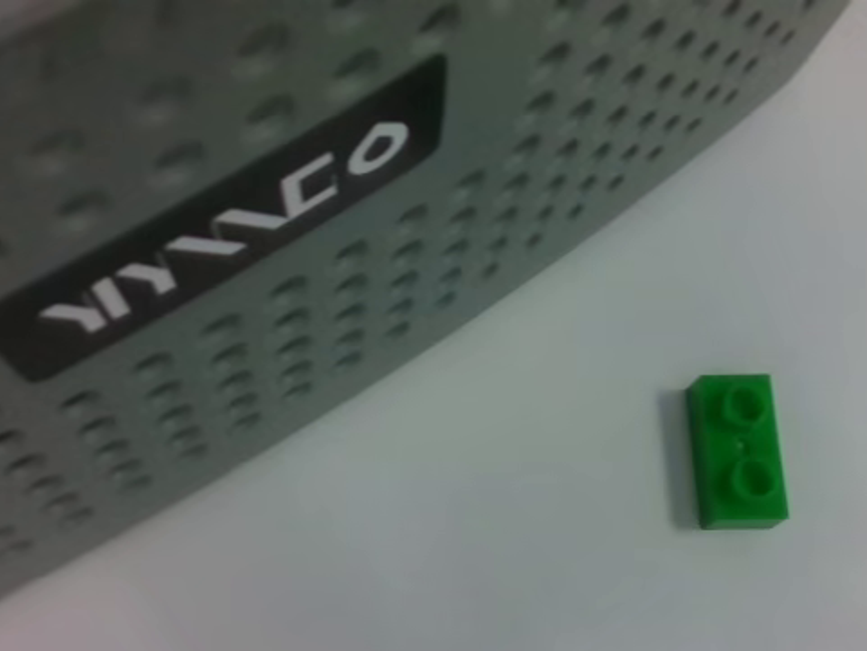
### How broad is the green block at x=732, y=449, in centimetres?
2

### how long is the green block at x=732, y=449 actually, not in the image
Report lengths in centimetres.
3

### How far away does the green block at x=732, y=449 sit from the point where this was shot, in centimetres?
23

